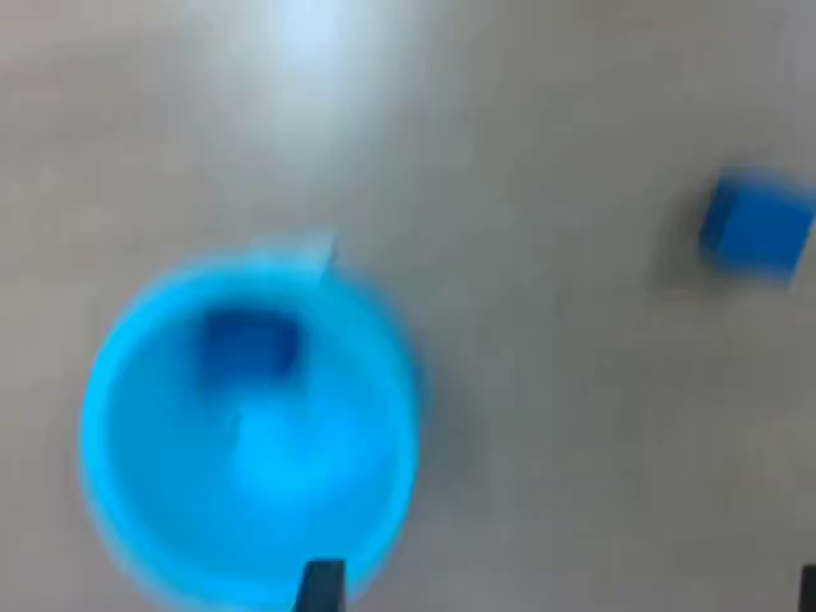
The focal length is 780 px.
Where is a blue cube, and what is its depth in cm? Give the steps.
Location: (755, 230)
Endpoints: (709, 209), (805, 241)
Apparent span = √((805 − 709)² + (241 − 209)²) = 101 px
Real span ≈ 3.2 cm
Depth = focal length × real span ÷ apparent span = 780 × 3.2 ÷ 101 = 24.7 cm
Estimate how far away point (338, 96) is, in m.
0.281
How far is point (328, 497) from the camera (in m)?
0.289
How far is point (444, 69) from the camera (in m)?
0.276
